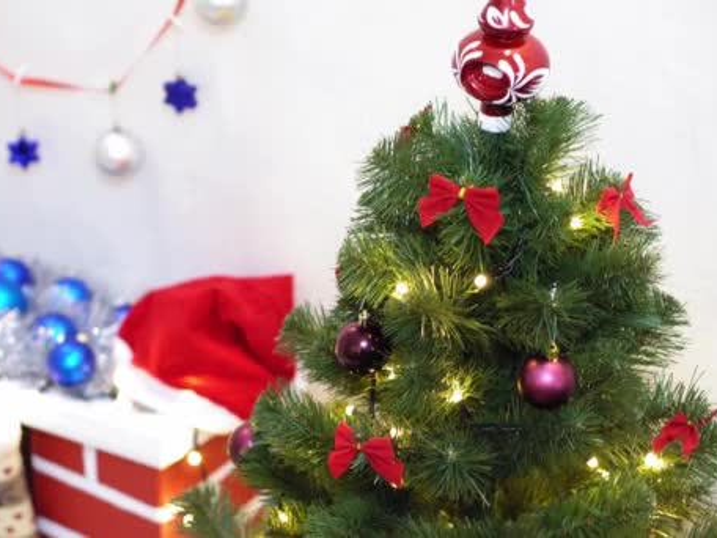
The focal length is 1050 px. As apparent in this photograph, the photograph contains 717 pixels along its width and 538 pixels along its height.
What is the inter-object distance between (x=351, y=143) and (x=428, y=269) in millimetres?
584

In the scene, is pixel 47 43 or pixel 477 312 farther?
pixel 47 43

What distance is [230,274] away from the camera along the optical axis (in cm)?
172

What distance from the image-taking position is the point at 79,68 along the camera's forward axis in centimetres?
175

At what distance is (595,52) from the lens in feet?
4.36

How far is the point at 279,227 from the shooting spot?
1647mm

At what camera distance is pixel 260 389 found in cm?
160

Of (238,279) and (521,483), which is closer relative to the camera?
(521,483)

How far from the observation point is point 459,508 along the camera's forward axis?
1.06 m

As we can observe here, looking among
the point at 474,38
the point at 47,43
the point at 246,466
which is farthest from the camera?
the point at 47,43

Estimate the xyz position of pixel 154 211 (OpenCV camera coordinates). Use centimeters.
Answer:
(-34, -10, 176)

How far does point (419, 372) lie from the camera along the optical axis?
1.01 metres

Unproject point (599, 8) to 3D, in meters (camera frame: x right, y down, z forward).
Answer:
(0.30, -0.32, 1.31)

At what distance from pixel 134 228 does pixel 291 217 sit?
32cm

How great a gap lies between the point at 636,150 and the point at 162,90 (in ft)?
2.50

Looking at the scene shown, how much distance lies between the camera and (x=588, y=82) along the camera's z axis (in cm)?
134

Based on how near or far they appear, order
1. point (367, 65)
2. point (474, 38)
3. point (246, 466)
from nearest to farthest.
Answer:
point (474, 38) < point (246, 466) < point (367, 65)

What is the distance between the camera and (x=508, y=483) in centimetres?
104

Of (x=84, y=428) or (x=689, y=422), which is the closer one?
(x=689, y=422)

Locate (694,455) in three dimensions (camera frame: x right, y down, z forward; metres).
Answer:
(0.35, 0.20, 1.12)

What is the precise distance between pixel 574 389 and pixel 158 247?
970mm

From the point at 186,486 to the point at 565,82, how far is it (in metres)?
0.83

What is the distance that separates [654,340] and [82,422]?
926mm
